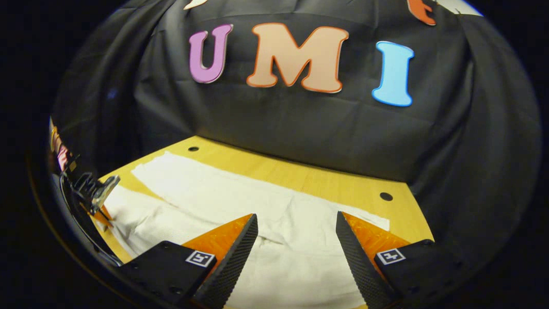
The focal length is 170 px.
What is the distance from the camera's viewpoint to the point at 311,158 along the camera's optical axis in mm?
641

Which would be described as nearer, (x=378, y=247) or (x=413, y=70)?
(x=378, y=247)

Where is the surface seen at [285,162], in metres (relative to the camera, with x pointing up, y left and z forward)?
(-0.039, -0.045, 0.681)

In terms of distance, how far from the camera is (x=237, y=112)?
65.5cm

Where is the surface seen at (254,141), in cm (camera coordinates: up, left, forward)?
(6.1, 8.4, 69.3)

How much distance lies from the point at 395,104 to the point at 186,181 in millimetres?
781

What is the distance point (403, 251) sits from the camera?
59mm

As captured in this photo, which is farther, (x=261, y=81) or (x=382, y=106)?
(x=261, y=81)

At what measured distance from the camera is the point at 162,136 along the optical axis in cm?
76.4

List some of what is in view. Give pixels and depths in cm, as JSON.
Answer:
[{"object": "table", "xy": [322, 178], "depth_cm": 57.6}, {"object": "trousers", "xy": [286, 255], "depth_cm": 29.4}]

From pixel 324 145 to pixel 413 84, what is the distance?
1.482 feet

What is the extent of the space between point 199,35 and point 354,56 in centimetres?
66.9

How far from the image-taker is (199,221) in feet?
1.185

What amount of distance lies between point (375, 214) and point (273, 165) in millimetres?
423

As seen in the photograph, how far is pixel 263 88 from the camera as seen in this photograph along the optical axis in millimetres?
580

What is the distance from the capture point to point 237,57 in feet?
1.773

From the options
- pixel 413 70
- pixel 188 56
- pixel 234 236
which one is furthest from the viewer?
pixel 188 56

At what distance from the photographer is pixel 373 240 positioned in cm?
8.9
